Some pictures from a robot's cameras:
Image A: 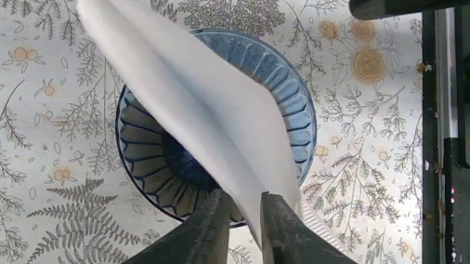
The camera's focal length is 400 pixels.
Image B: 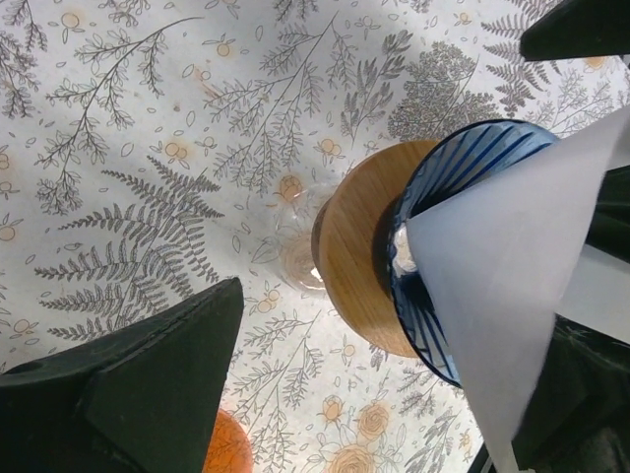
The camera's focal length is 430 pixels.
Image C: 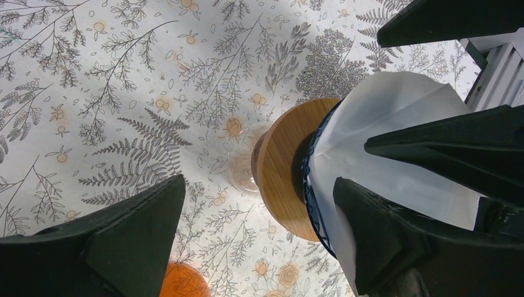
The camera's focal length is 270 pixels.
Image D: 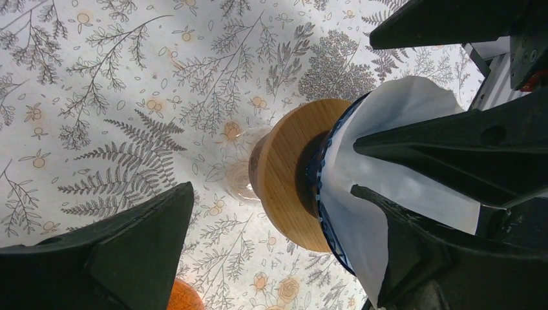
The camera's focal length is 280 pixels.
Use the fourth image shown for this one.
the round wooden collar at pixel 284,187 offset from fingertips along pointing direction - 0.013 m.
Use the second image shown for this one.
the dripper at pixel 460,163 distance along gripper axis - 0.037 m.
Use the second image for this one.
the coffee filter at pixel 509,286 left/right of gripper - Right.
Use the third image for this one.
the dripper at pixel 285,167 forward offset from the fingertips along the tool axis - 0.022 m.
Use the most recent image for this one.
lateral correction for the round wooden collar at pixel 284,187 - Right 0.008 m.
